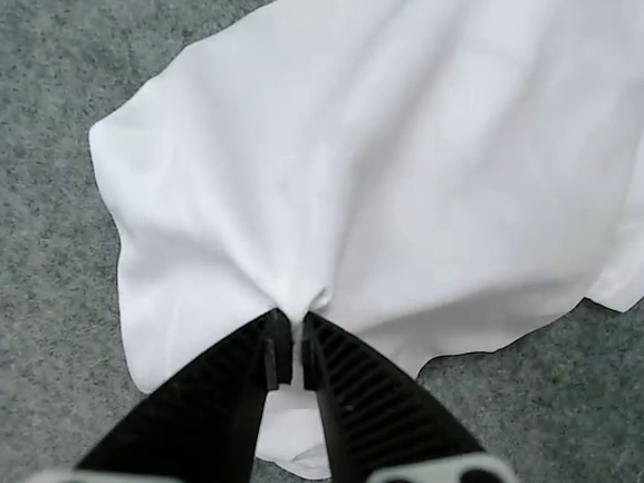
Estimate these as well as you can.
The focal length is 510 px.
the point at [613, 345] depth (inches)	10.2
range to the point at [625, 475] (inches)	10.4
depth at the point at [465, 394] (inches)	10.2
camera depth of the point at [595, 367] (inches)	10.2
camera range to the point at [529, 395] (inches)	10.2
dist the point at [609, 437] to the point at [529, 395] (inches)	1.9
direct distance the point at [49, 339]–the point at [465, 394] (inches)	8.3
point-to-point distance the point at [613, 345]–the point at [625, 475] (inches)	2.7
